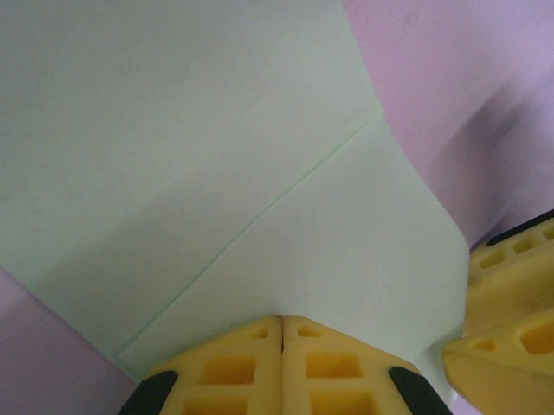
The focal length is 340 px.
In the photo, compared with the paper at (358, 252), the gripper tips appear lower.
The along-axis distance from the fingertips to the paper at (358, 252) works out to 0.9 in.
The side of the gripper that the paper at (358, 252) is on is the right.
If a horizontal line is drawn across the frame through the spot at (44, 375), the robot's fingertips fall above it.
